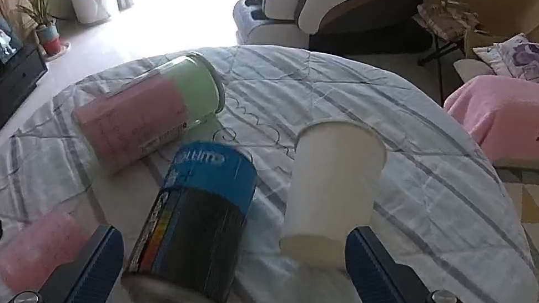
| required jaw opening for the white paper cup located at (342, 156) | 0.057 m |
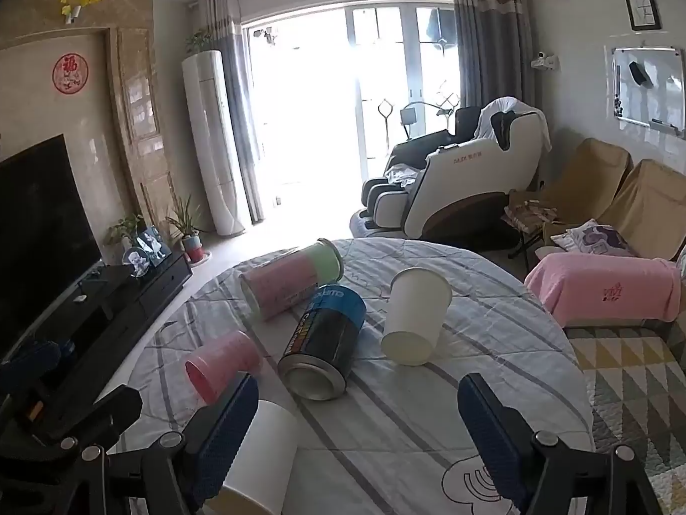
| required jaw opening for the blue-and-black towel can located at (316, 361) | 0.057 m |
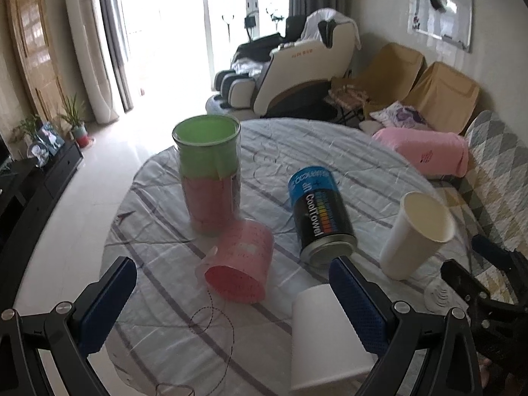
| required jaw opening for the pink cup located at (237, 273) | 0.053 m |
